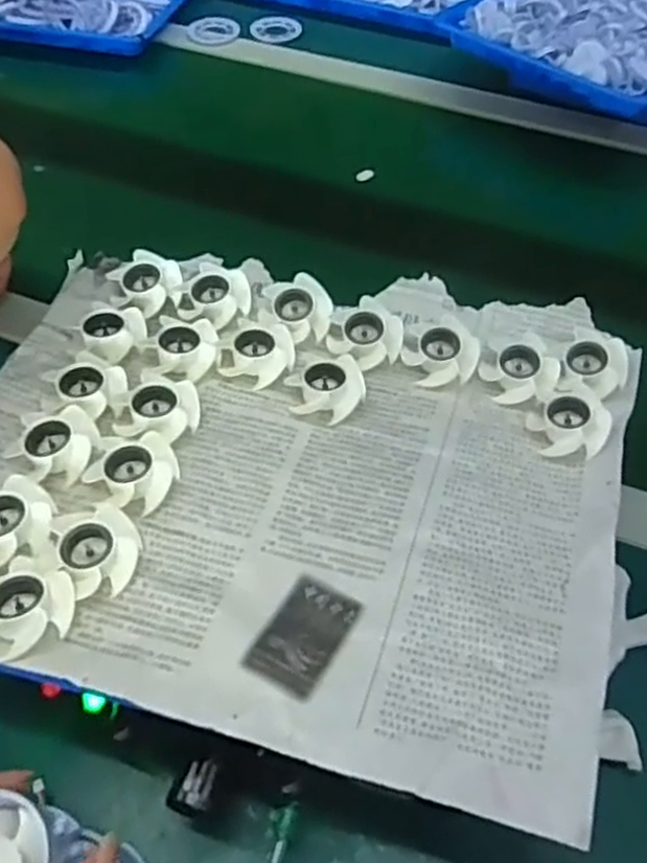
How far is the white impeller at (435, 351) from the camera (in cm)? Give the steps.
Endpoints: (400, 353), (479, 353)
Actual span ≈ 4.6 cm
Span in pixels = 479 − 400 = 79 px
Focal length ≈ 760 px
Depth = focal length × actual span / span in pixels = 760 × 4.6 / 79 = 44.3 cm
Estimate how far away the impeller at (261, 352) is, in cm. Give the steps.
Endpoints: (220, 355), (295, 355)
Actual span ≈ 4.4 cm
Span in pixels = 295 − 220 = 75 px
Depth = focal length × actual span / span in pixels = 760 × 4.4 / 75 = 44.6 cm
